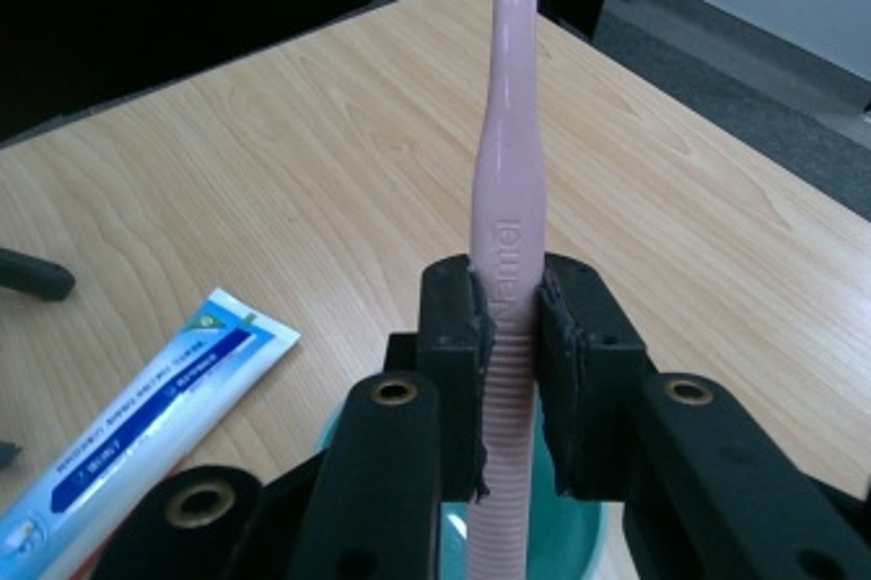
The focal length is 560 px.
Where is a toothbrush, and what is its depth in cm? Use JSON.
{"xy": [506, 218], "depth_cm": 9.3}
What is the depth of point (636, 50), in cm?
151.4
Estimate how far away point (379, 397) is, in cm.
7.0
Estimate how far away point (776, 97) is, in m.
1.398
